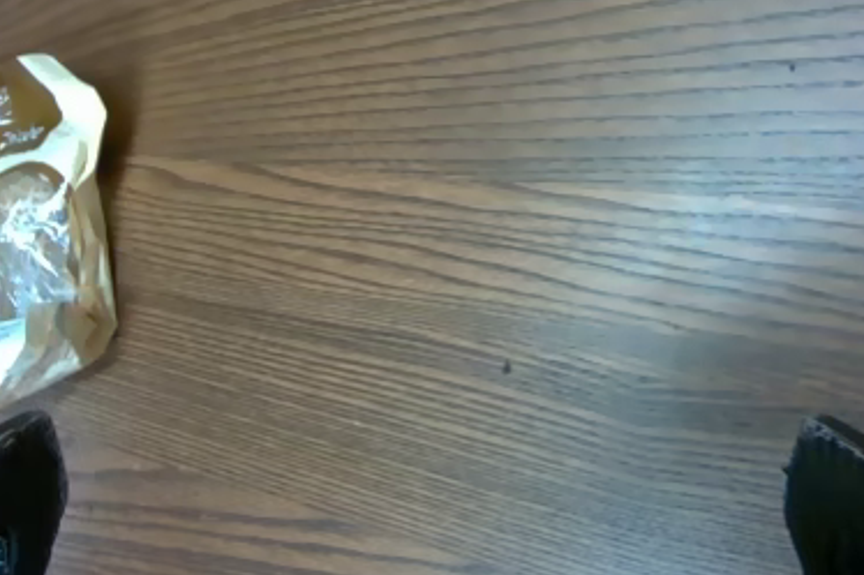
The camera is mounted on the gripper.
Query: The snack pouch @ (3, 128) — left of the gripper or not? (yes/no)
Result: Yes.
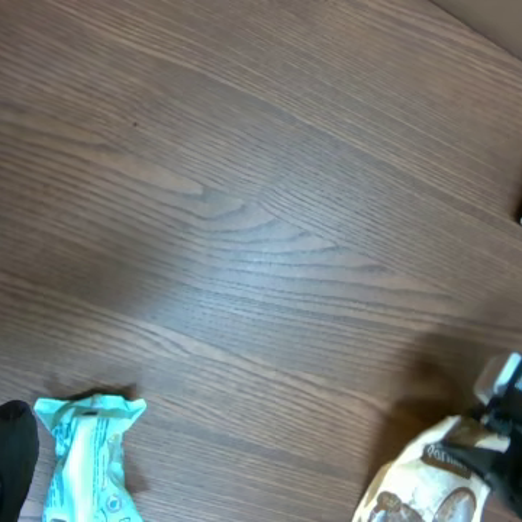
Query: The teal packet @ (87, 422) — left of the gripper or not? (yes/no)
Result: Yes.
